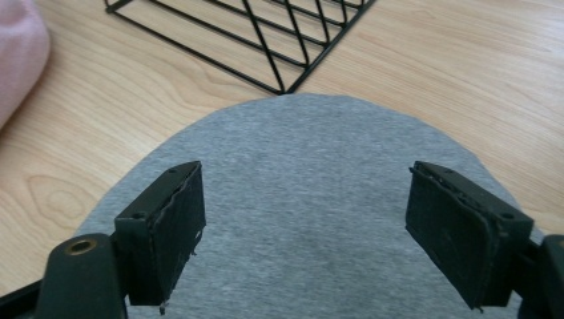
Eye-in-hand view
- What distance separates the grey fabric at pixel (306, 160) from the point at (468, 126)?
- 113 millimetres
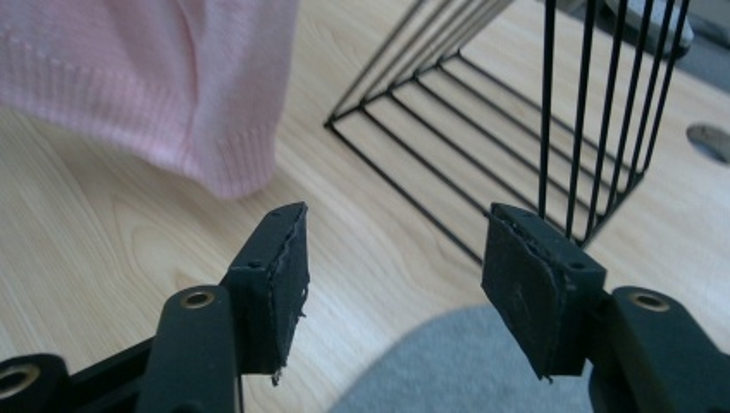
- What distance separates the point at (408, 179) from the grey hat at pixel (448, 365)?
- 125 millimetres
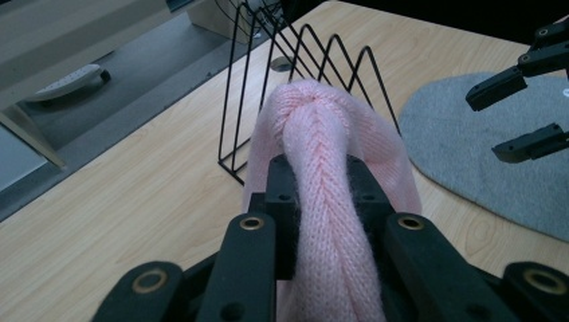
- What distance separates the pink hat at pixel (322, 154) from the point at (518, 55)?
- 538 millimetres
